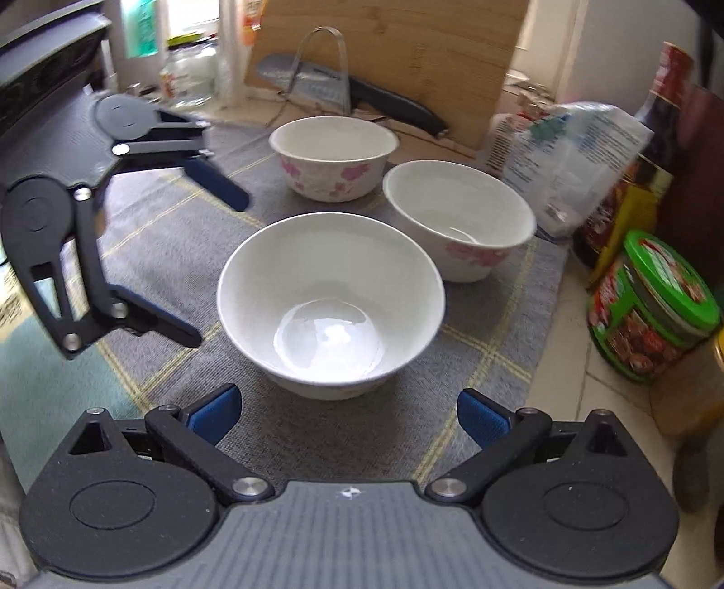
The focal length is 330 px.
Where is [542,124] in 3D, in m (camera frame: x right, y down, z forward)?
(0.175, -0.170, 0.235)

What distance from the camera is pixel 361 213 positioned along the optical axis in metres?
0.286

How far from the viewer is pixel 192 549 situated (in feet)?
0.118

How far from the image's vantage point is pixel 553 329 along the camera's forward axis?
0.221 metres

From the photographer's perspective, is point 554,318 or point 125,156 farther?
point 554,318

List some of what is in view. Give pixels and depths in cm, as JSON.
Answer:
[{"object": "wooden cutting board", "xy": [407, 55], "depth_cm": 28.2}, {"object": "knife", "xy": [362, 95], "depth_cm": 31.4}]

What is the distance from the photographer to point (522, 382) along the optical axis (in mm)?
190

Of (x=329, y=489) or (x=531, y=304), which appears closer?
(x=329, y=489)

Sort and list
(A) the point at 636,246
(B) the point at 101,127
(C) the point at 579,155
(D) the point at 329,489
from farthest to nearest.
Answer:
(C) the point at 579,155 → (A) the point at 636,246 → (B) the point at 101,127 → (D) the point at 329,489

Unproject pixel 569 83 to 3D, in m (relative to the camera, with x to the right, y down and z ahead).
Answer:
(0.248, -0.256, 0.253)

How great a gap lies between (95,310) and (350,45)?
37.9 cm

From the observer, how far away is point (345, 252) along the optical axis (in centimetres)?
20.0

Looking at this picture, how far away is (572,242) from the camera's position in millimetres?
272

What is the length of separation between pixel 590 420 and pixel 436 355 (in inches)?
4.92

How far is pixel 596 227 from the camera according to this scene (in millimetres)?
247

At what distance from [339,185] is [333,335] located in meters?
0.133

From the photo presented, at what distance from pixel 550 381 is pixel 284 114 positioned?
0.494m

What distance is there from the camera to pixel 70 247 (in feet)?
0.781
